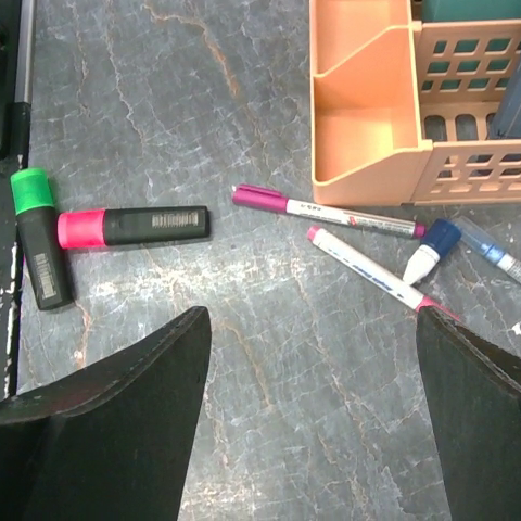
If the purple marker near column 257, row 198 tows the blue-capped marker near column 440, row 239 behind it, which way is the pair heading in the image, left or right?
A: left
B: right
A
I want a half-size crop that excludes the blue-capped marker near column 440, row 239. Which half do I discard, right or left?
A: left
B: right
B
